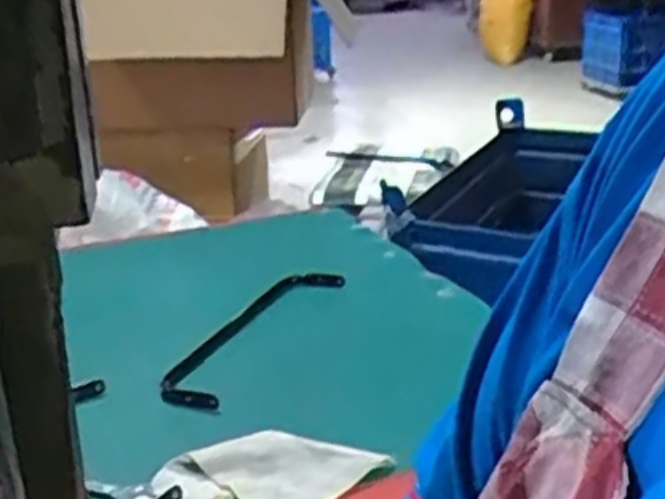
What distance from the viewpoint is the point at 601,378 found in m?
0.259

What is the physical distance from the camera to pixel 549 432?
10.69 inches

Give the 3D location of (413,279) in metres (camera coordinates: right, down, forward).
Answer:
(0.119, 0.044, 1.363)

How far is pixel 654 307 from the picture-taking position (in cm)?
25.4

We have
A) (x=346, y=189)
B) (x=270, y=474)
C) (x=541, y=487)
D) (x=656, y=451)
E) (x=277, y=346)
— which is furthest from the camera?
(x=346, y=189)

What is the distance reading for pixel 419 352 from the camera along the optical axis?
129.6cm

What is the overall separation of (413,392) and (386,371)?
47 mm

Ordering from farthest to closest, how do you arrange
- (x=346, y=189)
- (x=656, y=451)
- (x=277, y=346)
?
(x=346, y=189) > (x=277, y=346) > (x=656, y=451)

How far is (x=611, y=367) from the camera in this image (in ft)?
0.844

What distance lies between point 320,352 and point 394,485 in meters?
0.448

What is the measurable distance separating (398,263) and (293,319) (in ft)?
0.716

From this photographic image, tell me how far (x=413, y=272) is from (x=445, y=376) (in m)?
0.173

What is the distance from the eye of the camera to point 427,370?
1.291 meters

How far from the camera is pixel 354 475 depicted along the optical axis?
85.9 centimetres

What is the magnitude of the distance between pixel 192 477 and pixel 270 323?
40.9 centimetres

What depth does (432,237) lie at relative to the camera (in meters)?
2.060

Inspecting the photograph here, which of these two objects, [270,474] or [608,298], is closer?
[608,298]

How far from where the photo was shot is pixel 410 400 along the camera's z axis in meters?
1.276

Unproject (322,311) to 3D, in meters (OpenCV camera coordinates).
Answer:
(-0.014, 0.086, 1.289)

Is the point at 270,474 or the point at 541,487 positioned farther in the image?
the point at 270,474

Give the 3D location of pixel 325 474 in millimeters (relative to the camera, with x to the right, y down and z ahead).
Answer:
(-7, 210, 864)

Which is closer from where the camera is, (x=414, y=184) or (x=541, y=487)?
(x=541, y=487)

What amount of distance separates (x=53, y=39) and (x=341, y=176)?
2701 millimetres
